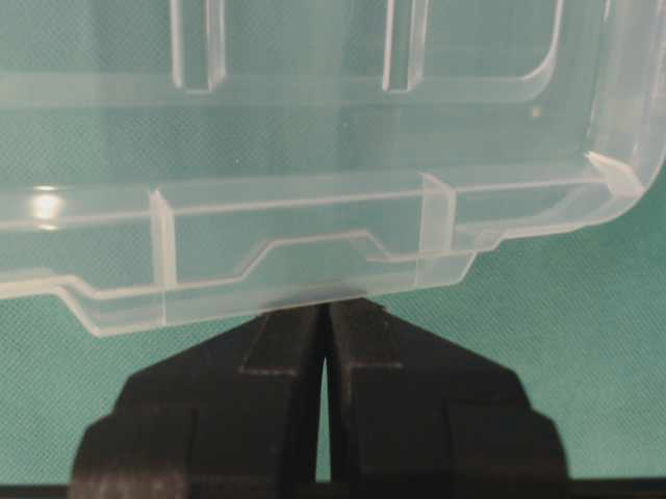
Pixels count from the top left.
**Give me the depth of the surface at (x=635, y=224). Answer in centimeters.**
21.0

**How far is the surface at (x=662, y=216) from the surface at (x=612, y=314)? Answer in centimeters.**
3.5

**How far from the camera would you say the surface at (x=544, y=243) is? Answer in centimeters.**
20.9

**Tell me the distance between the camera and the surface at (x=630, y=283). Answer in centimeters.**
21.6

